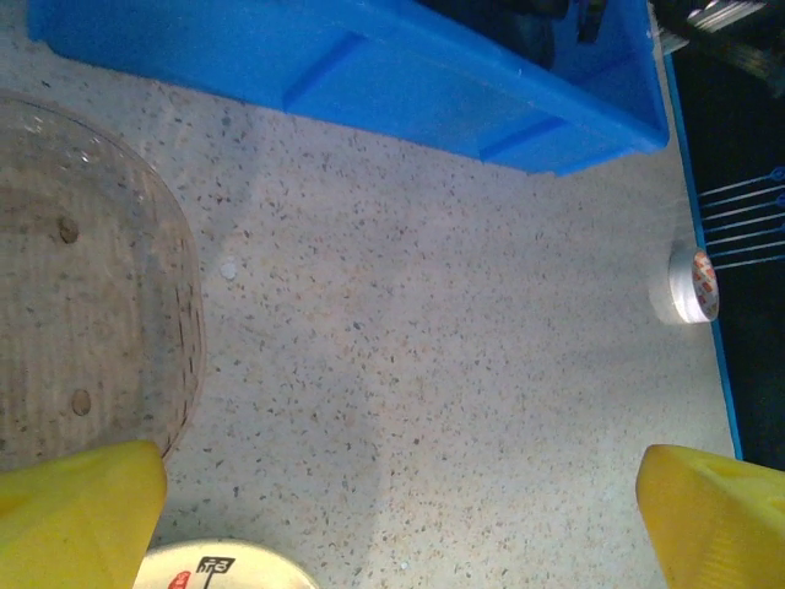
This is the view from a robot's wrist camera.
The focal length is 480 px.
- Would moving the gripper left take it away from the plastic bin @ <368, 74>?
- no
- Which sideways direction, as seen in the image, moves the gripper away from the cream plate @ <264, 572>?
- right
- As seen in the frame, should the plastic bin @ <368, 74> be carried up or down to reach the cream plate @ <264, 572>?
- down
